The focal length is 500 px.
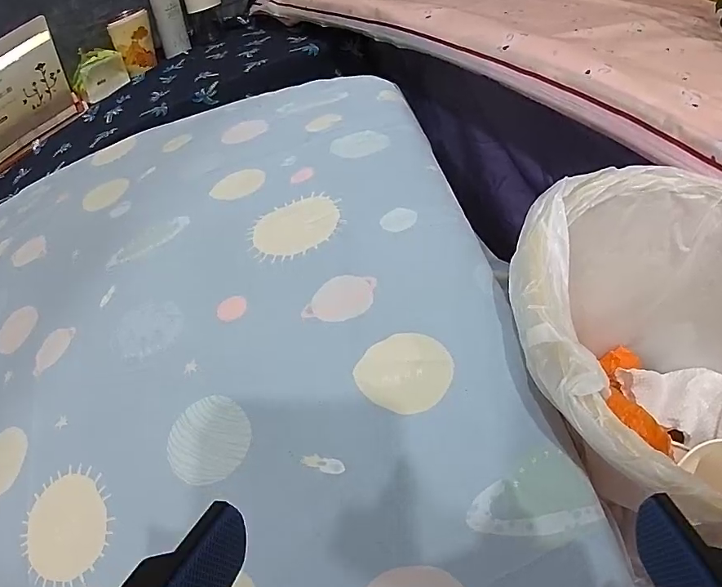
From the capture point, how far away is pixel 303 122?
46.6cm

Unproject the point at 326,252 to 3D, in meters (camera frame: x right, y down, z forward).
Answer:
(-0.022, -0.026, 0.313)

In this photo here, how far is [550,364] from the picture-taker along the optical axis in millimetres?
191

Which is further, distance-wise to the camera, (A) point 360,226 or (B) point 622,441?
(A) point 360,226

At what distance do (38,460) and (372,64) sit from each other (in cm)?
80.7

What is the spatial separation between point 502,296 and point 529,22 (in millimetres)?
464

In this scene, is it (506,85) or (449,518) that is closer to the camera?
(449,518)

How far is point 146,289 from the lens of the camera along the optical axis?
32.5cm

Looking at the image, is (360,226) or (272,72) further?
(272,72)

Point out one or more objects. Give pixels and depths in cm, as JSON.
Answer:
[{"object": "pale blue planet-print bench cloth", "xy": [126, 333], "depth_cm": 29.9}]

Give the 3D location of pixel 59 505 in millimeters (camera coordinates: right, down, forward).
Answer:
(-168, 105, 217)

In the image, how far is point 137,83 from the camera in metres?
0.84

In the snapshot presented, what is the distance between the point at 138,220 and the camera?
1.295 feet

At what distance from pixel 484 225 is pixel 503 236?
46 millimetres

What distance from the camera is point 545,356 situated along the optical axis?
19.5cm

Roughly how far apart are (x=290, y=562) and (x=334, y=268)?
17.1cm

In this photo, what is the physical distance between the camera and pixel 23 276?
1.259 feet

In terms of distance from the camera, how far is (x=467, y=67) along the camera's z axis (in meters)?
0.49
